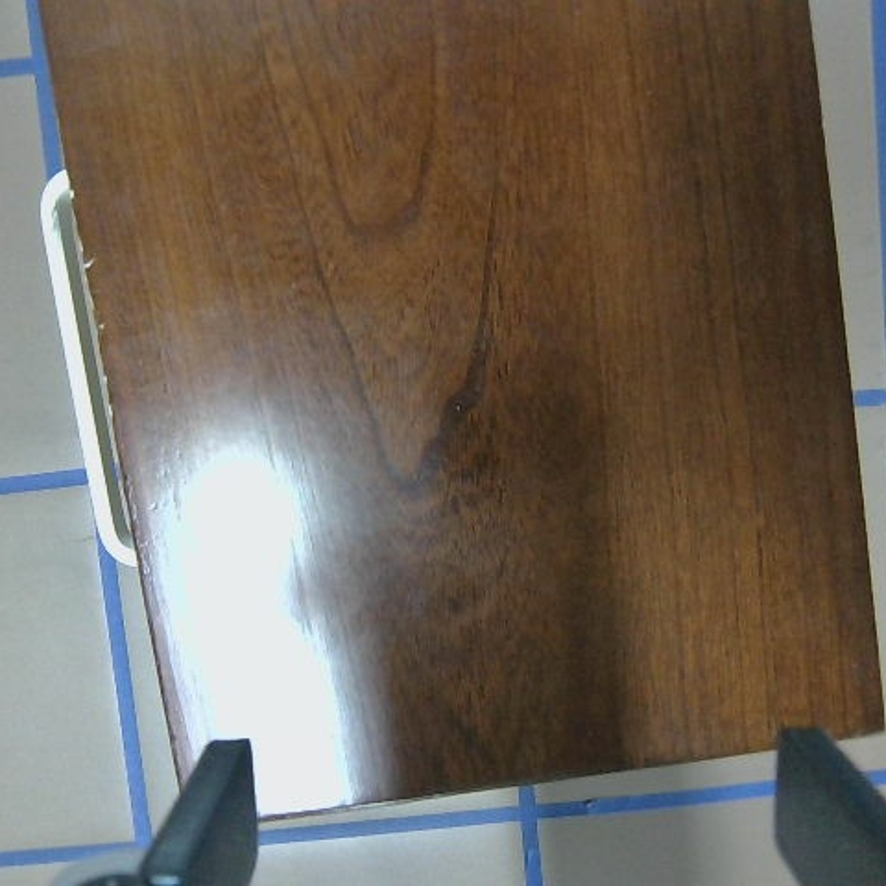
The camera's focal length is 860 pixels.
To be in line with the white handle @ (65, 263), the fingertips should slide 182 millimeters left.
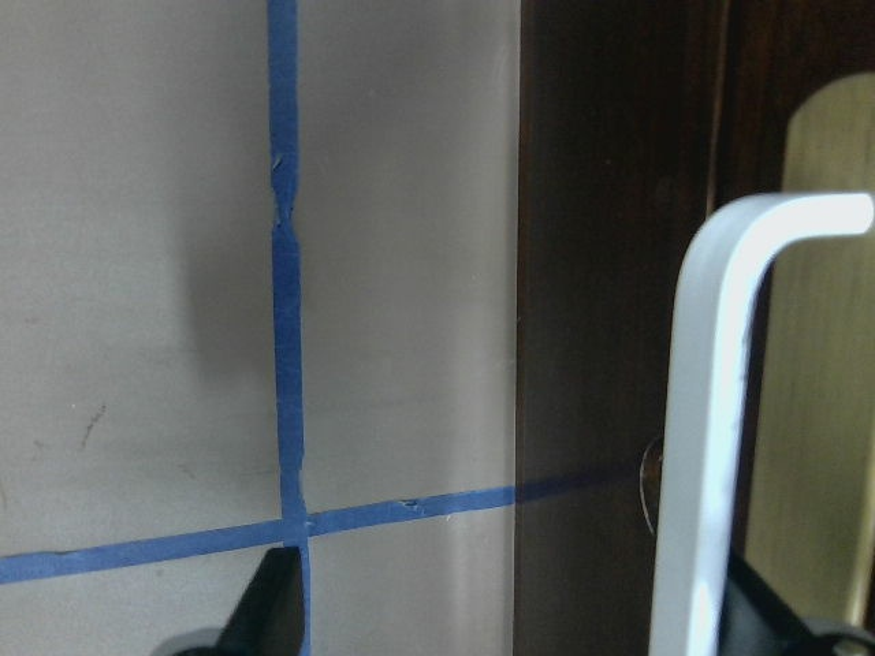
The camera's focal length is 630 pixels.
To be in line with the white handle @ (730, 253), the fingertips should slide 44 millimeters right.
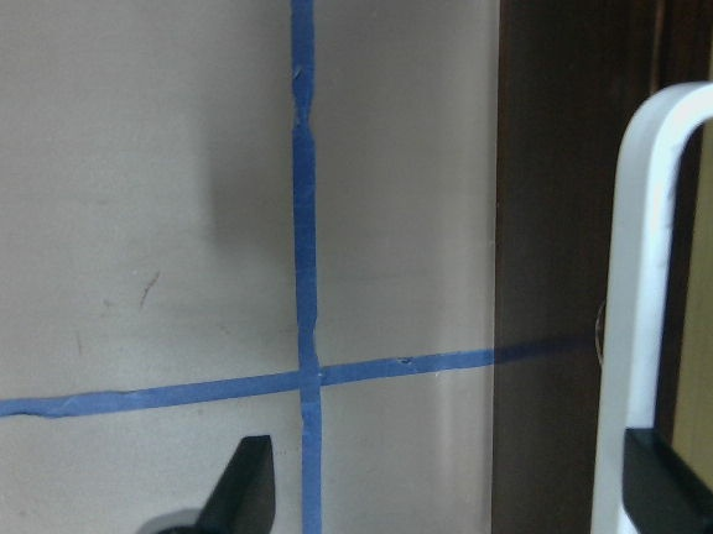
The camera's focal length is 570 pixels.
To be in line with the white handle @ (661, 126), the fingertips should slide 50 millimeters right.
